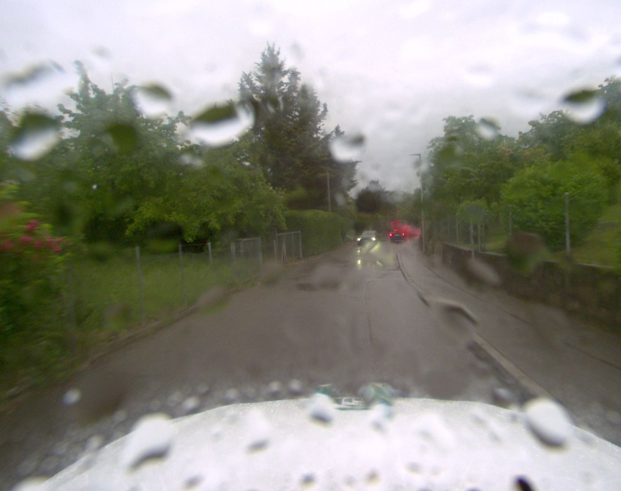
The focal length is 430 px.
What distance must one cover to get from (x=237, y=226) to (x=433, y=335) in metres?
13.3

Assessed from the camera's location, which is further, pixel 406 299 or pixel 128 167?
pixel 128 167

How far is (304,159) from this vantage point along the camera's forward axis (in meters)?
40.6

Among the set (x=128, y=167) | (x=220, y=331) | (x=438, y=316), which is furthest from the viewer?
(x=128, y=167)

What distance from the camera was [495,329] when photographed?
5795 millimetres

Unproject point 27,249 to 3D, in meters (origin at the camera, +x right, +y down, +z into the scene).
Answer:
(-2.67, 0.04, 4.39)

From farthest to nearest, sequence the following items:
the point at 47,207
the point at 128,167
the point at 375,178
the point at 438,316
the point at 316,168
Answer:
the point at 375,178, the point at 316,168, the point at 128,167, the point at 438,316, the point at 47,207

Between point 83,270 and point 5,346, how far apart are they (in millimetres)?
1756

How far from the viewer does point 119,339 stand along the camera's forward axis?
621 centimetres

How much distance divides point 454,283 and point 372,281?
2.89 m

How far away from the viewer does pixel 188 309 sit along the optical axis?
28.6ft

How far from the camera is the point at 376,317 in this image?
7.77m

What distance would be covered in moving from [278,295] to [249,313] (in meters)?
2.17

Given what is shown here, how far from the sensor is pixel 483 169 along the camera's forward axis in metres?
19.4

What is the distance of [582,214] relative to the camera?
8.63 meters

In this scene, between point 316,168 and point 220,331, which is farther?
point 316,168

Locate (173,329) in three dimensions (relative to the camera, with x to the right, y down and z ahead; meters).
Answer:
(-2.16, 1.31, 7.17)

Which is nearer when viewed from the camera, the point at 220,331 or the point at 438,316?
the point at 220,331

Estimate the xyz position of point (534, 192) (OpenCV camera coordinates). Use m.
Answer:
(4.88, -1.12, 8.96)

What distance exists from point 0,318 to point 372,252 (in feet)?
83.0

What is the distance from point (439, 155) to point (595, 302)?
142 feet

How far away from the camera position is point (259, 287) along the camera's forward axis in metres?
12.0

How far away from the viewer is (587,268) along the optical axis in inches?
230
